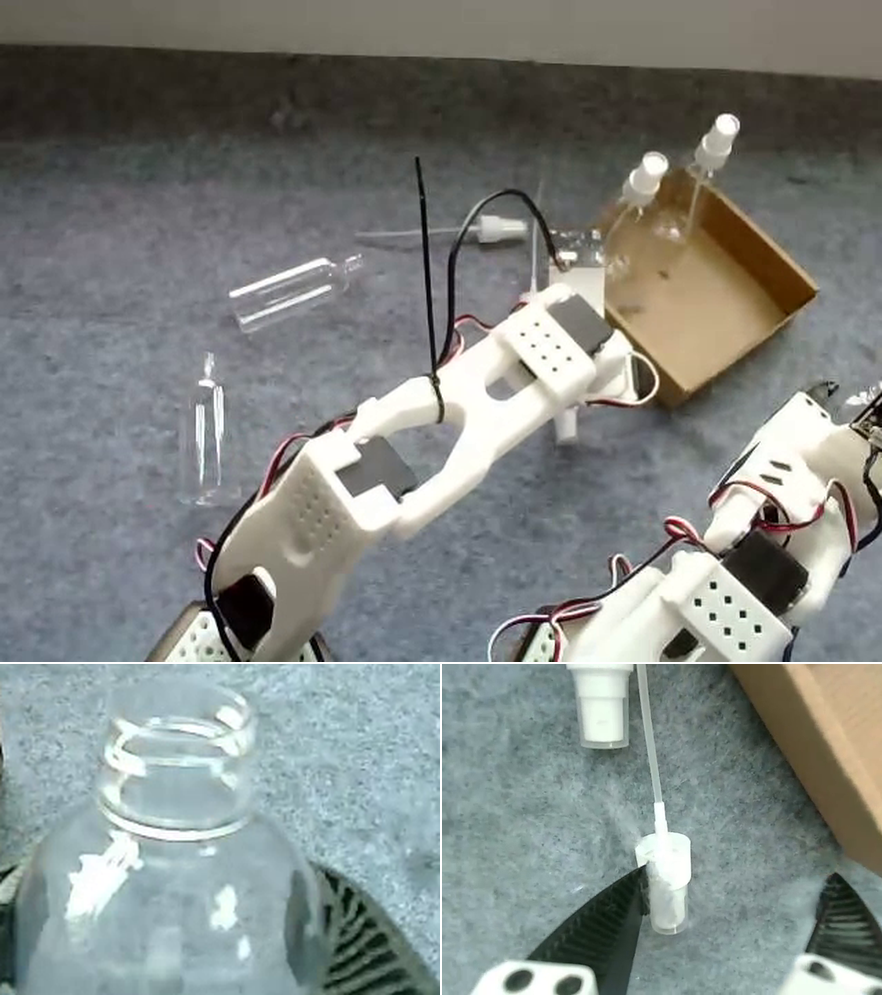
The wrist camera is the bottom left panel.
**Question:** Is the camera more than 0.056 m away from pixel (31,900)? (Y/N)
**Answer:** Y

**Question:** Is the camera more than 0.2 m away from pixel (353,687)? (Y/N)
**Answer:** Y

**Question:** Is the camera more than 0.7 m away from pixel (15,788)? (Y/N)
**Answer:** N

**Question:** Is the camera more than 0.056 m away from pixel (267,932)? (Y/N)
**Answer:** Y

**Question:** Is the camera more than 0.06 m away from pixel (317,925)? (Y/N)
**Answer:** Y

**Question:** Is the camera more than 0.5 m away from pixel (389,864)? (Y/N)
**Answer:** N

